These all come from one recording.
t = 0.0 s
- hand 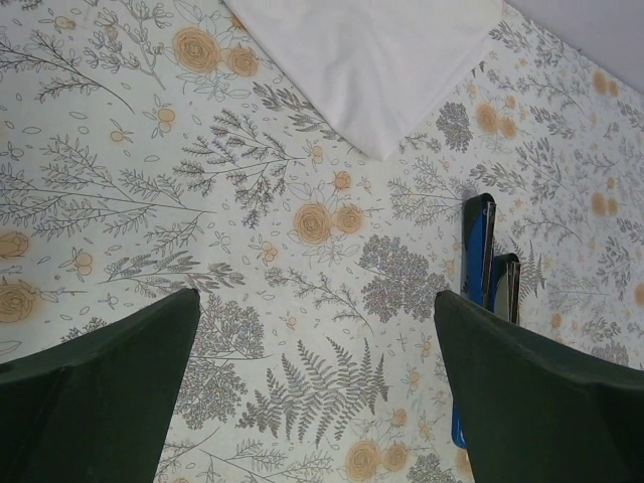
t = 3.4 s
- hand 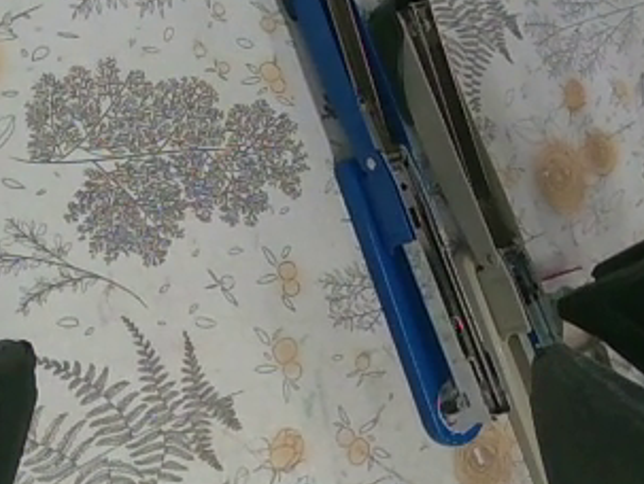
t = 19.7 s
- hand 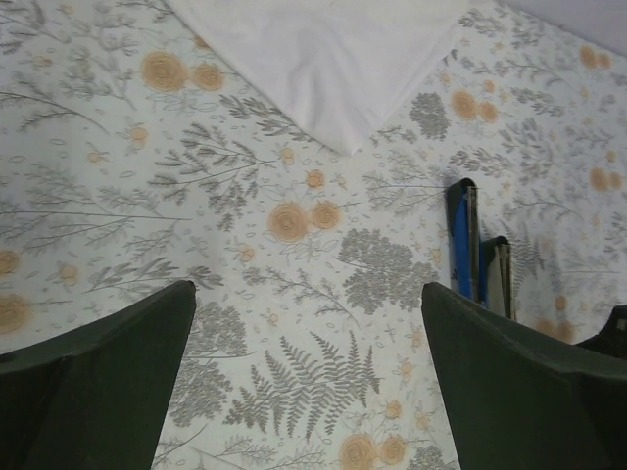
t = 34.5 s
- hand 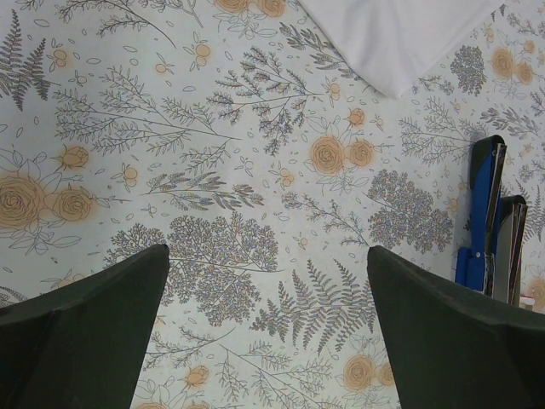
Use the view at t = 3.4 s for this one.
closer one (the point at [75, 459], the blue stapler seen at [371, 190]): The point at [75, 459].
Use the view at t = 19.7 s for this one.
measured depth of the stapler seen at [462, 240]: 0.427 metres.
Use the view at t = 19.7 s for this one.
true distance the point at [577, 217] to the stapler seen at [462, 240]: 0.238 metres.
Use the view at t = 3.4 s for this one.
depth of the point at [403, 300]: 0.403 metres.
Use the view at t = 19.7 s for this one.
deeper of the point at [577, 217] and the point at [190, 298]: The point at [577, 217].
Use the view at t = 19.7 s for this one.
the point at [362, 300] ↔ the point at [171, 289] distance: 0.285 metres.
